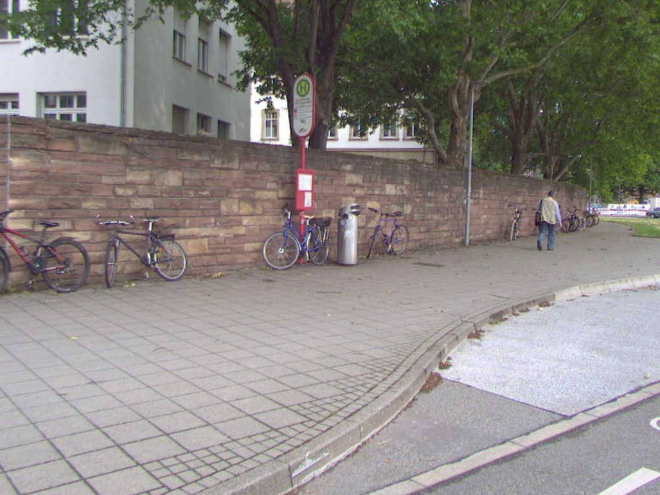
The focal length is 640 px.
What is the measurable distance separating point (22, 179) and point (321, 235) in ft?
18.2

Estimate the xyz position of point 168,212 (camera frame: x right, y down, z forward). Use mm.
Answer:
(-2593, -547, 10178)

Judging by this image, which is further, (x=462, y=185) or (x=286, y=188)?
(x=462, y=185)

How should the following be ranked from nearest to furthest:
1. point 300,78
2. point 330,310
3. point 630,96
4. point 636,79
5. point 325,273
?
point 330,310
point 325,273
point 300,78
point 636,79
point 630,96

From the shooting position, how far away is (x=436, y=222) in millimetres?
17156

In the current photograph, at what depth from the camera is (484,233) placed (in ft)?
65.4

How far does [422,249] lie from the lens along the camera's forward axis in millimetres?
16105

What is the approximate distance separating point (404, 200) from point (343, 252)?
12.6ft

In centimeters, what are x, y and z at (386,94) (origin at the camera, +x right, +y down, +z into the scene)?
(186, -482, 2068)

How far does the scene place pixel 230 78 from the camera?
85.2 feet

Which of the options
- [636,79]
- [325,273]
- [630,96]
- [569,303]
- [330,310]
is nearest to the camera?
[330,310]

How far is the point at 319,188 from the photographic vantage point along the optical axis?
13045mm

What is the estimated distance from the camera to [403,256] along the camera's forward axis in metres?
14.1

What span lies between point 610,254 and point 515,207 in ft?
20.4

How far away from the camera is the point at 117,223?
937 cm

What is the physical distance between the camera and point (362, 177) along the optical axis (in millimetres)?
14229

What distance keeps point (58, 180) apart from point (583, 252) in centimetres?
1318

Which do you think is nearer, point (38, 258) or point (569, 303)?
point (38, 258)

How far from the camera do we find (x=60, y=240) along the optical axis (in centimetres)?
842

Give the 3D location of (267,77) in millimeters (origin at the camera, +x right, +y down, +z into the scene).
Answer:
(-1732, -4546, 17471)

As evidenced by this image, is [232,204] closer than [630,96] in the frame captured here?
Yes

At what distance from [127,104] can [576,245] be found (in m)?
13.9

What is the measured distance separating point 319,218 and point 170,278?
3896 mm
